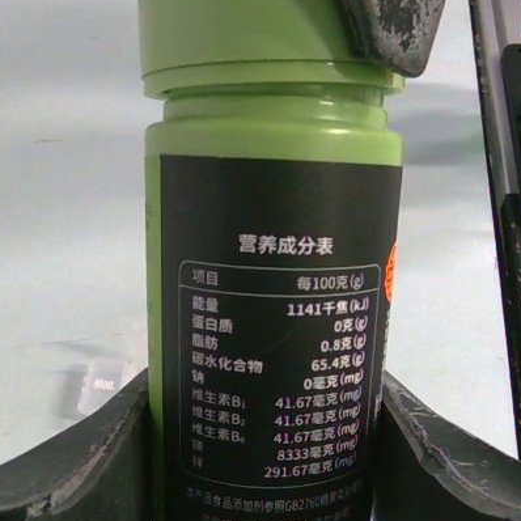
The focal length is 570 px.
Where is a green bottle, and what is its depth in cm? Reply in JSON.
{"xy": [274, 151], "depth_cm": 8.7}
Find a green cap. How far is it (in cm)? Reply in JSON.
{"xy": [220, 39], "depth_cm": 8.6}
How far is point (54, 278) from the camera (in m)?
0.444
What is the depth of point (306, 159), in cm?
8.8
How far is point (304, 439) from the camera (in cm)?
9.9
